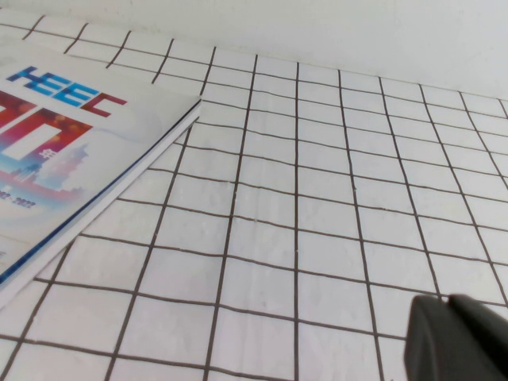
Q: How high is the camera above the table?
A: It's 24.0 cm up.
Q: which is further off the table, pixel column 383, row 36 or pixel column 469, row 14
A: Pixel column 469, row 14 is higher.
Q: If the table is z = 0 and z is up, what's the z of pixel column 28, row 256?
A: Its height is 1.8 cm.
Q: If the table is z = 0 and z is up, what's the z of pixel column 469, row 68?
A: Its height is 3.5 cm.
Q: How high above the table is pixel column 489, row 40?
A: It's 7.3 cm up.
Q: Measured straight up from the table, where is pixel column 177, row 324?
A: Its height is 0.0 cm.
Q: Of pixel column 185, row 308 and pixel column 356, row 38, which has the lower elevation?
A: Pixel column 185, row 308 is lower.
